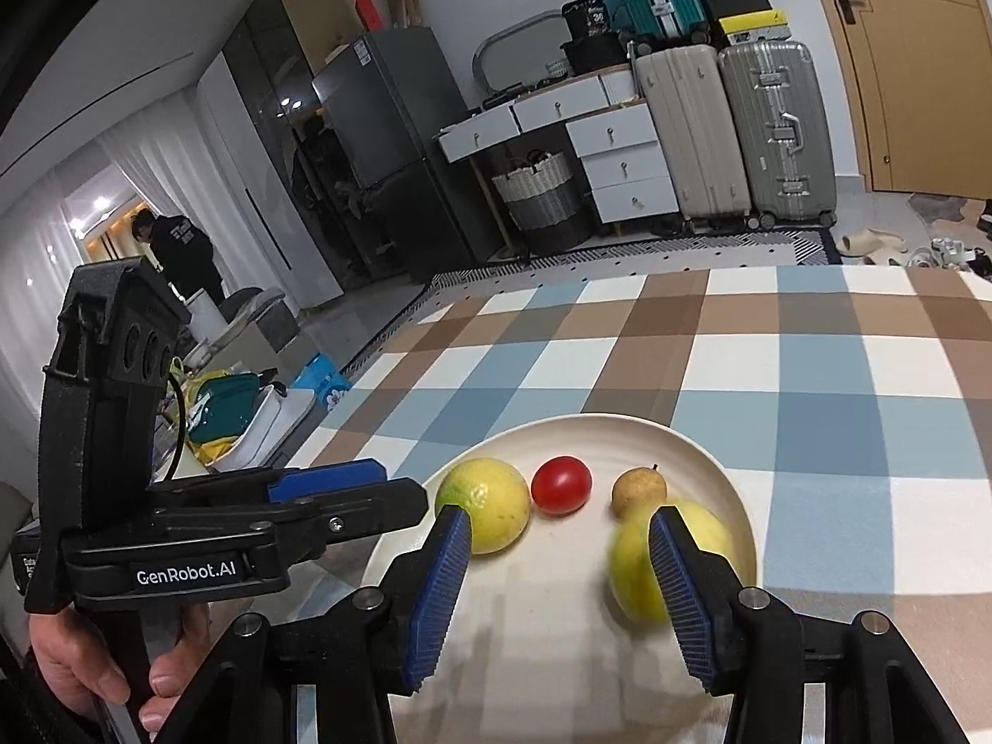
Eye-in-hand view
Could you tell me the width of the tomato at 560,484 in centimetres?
3.2 centimetres.
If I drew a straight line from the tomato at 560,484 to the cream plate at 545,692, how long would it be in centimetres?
10.4 centimetres.
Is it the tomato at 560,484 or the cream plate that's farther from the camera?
The tomato.
